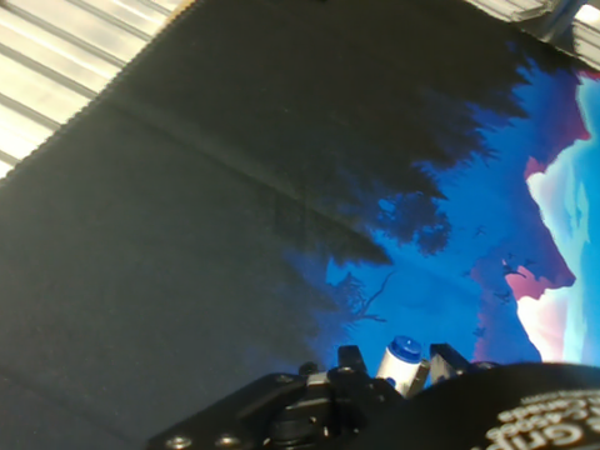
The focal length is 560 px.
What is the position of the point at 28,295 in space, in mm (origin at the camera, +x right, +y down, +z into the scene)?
(-162, 42, 340)

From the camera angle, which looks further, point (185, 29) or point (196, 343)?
point (185, 29)

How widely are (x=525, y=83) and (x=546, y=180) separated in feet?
0.510

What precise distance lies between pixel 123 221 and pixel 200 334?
0.320ft

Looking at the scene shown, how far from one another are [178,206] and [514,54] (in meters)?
0.486

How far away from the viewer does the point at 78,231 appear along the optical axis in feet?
1.227

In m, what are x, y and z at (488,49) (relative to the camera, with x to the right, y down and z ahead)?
(0.224, -0.209, 0.676)

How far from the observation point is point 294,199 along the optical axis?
1.469ft

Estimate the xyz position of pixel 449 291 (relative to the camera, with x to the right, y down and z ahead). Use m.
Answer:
(0.116, 0.052, 0.438)

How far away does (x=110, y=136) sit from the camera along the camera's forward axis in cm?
43.0

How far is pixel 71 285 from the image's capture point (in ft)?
1.153

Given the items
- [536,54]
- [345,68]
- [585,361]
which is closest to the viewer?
[585,361]

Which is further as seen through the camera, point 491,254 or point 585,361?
point 491,254

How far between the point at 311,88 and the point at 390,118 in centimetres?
8.1

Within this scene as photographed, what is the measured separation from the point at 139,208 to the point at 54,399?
14.1cm

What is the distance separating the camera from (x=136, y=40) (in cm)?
50.5

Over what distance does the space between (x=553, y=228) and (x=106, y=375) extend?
1.318 ft

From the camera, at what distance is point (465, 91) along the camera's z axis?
0.609 metres

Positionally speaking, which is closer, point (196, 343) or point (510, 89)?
point (196, 343)

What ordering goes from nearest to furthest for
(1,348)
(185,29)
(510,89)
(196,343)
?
(1,348), (196,343), (185,29), (510,89)

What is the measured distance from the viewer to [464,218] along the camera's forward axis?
492 mm

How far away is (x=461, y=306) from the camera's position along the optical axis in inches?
17.04

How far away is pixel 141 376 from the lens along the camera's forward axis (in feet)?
1.086
